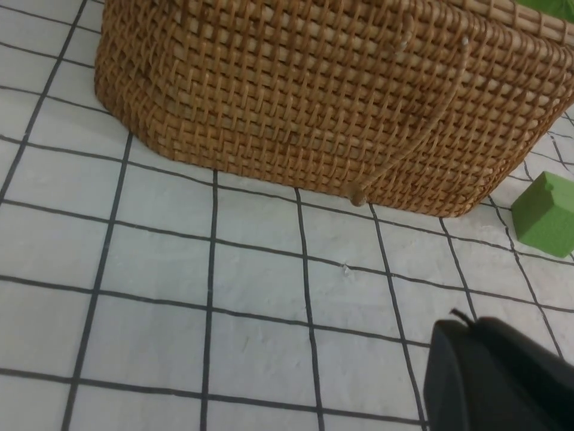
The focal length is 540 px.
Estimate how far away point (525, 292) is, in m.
0.319
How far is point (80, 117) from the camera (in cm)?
29.5
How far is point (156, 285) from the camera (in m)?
0.236
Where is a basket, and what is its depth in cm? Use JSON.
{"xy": [324, 96], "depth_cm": 25.0}
